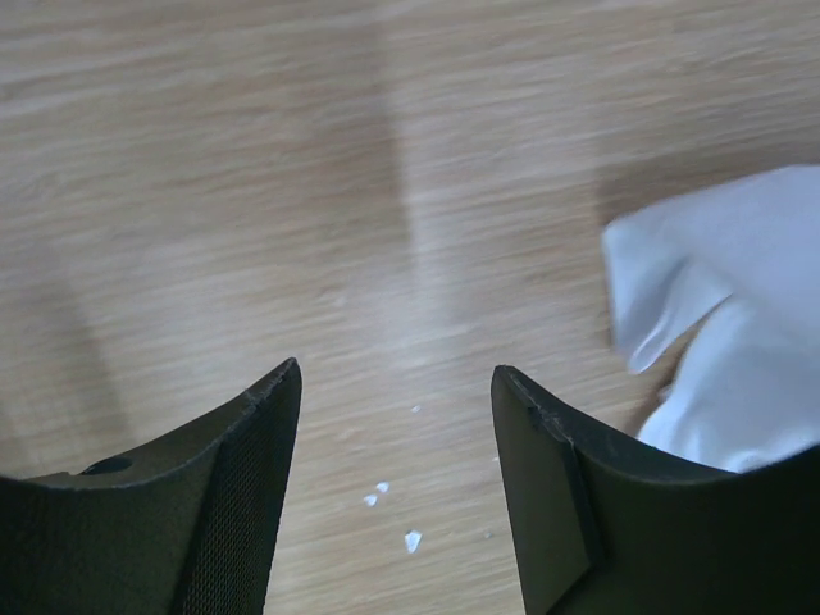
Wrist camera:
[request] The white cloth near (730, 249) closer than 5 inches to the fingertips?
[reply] no
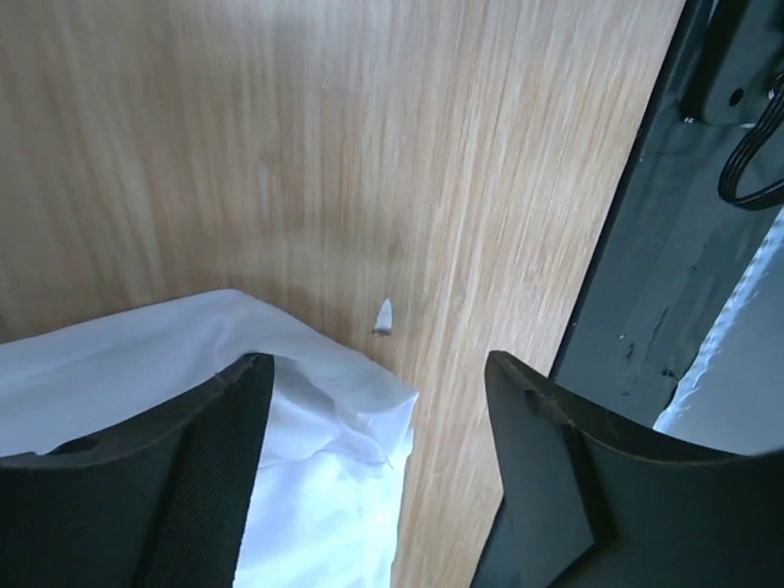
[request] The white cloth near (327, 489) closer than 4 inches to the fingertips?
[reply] yes
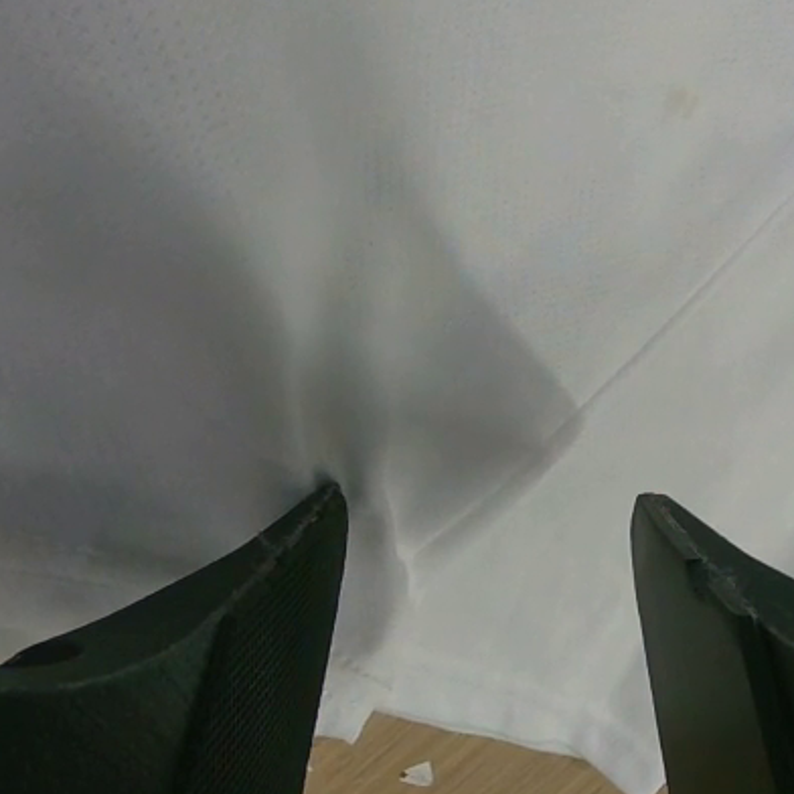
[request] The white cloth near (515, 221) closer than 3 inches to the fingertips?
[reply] yes
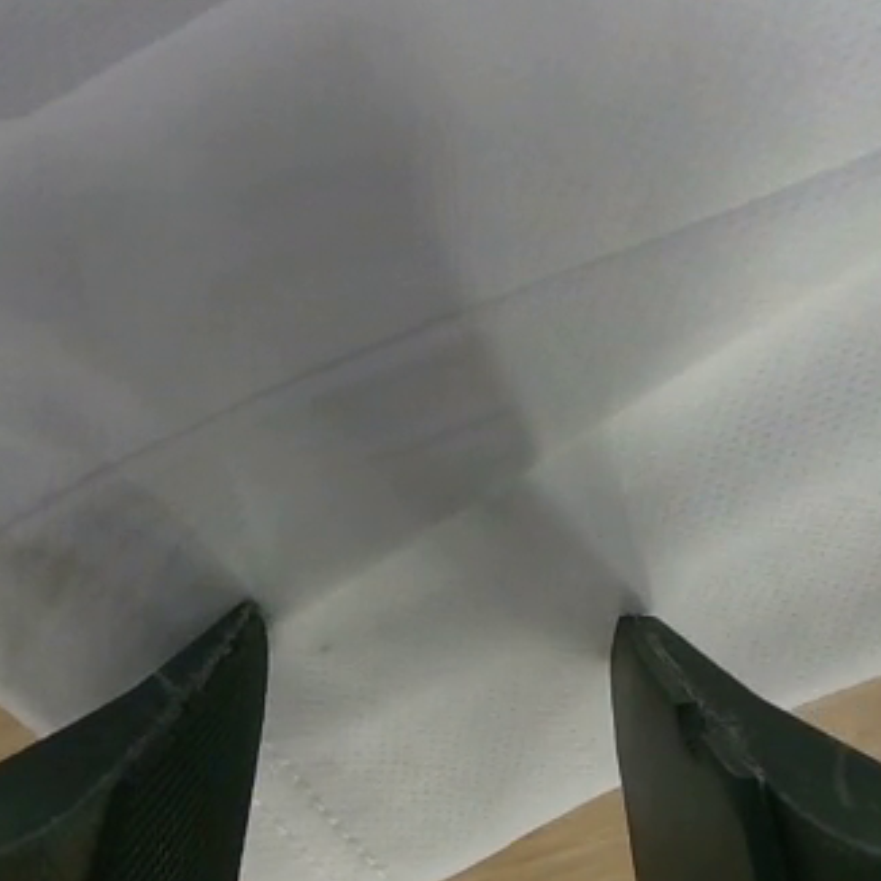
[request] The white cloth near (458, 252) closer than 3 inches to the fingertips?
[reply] yes
